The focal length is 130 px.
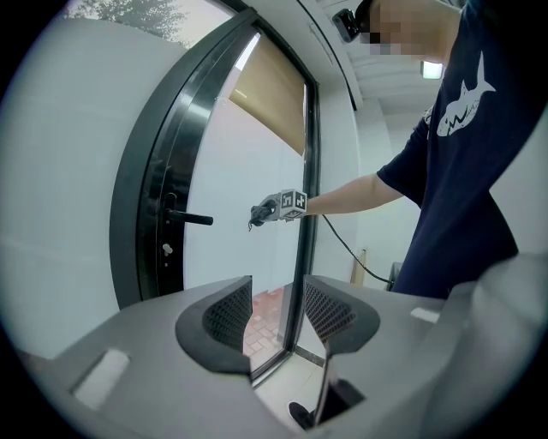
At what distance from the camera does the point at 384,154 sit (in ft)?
3.467

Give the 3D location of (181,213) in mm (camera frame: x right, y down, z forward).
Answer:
(-237, -10, 282)

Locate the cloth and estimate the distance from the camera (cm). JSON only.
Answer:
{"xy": [262, 209], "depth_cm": 50.1}

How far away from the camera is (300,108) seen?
77.8cm

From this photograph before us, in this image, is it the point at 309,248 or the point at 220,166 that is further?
the point at 309,248

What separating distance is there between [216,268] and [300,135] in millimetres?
912

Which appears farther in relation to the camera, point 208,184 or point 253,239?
point 253,239

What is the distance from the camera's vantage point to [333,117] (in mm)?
874

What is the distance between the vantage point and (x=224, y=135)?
0.410 metres

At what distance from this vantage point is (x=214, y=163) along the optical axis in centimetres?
39.8

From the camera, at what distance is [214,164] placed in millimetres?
398

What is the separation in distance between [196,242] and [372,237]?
138.2cm

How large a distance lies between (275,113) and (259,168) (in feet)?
1.148

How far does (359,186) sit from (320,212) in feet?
0.520

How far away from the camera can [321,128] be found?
93.0 cm

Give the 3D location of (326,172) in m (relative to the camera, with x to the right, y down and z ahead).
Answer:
(0.385, -0.340, 0.910)

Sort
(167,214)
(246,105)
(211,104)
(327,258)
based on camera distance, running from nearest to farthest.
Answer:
(167,214) → (211,104) → (246,105) → (327,258)

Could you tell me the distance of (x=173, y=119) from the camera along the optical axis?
0.239m

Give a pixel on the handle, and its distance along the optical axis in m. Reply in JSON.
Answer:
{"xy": [193, 219], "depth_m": 0.297}
